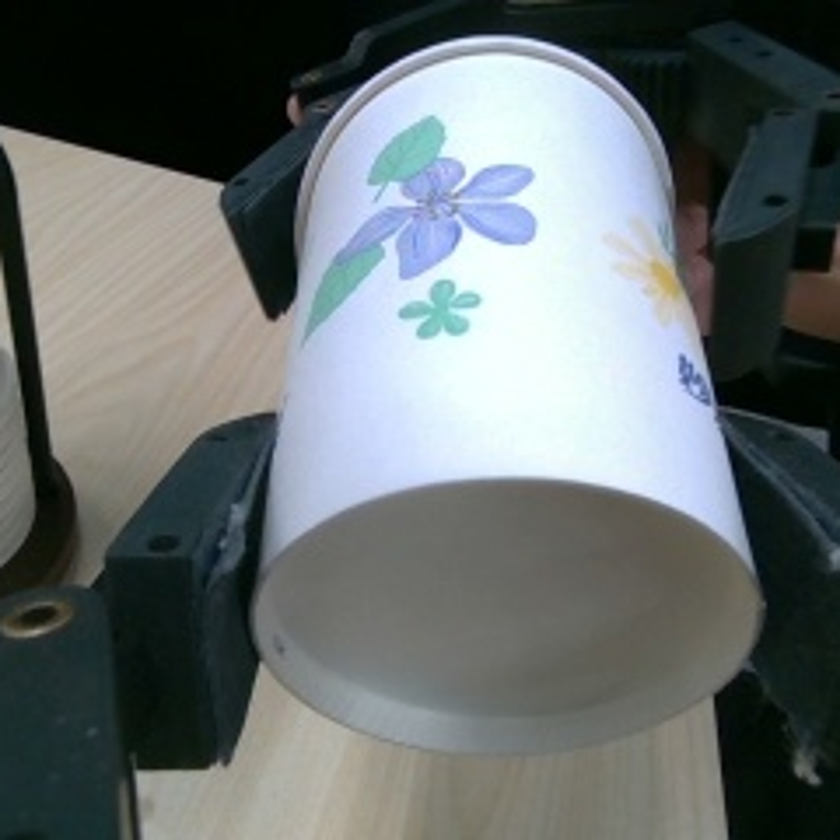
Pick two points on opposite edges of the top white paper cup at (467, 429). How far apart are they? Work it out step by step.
True size ~ 8.8 cm
Opposite edges: (391, 69), (535, 750)
Size in pixels = sqrt((535 - 391)**2 + (750 - 69)**2) = 696 px
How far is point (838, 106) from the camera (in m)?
0.12
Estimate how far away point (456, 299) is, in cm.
7.2
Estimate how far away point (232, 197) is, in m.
0.13
